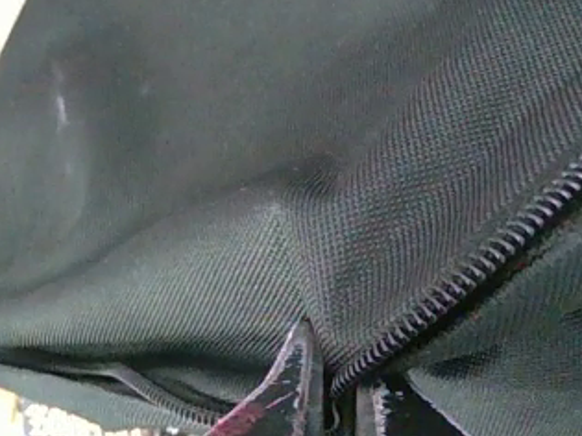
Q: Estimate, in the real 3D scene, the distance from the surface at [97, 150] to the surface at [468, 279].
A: ~17.5 centimetres.
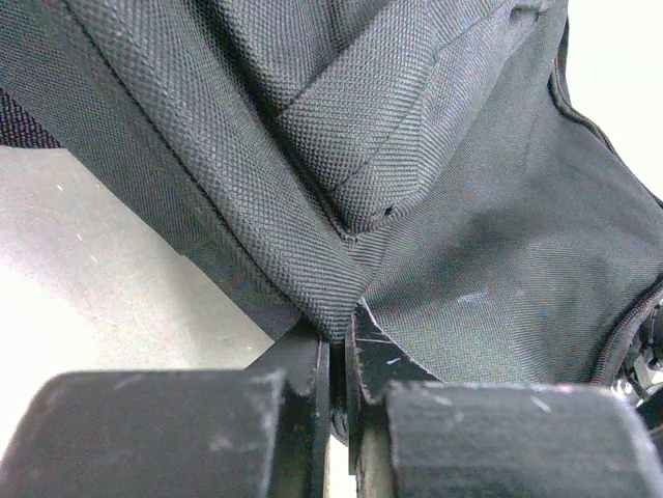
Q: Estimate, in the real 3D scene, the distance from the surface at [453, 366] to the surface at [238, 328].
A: ~9.4 centimetres.
